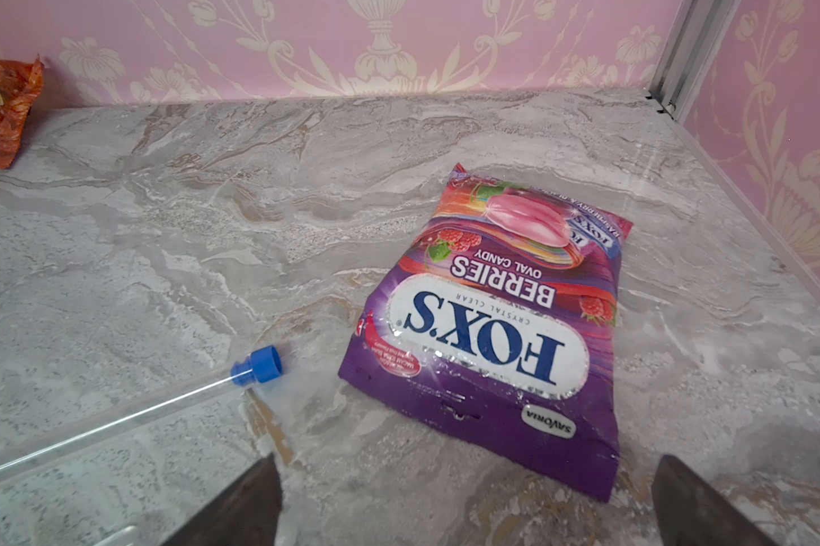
The distance from the fingertips to the candy bag at column 488, row 335 is 3.5 inches.
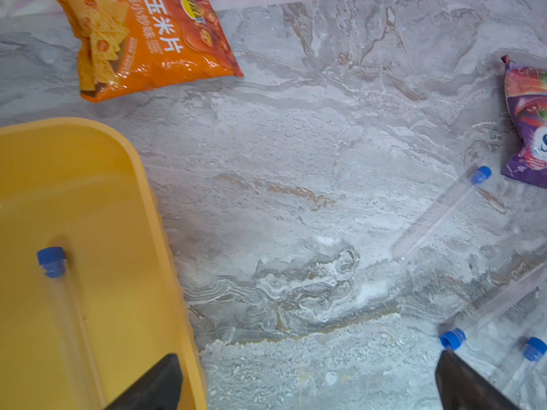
The distance from the fingertips to the yellow tray at column 21, row 168 is 10.1 inches.
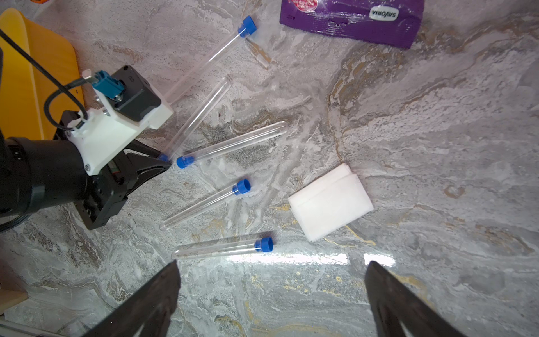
The distance from the fingertips to the folded white wipe at column 329, row 204 is 4.9 inches.
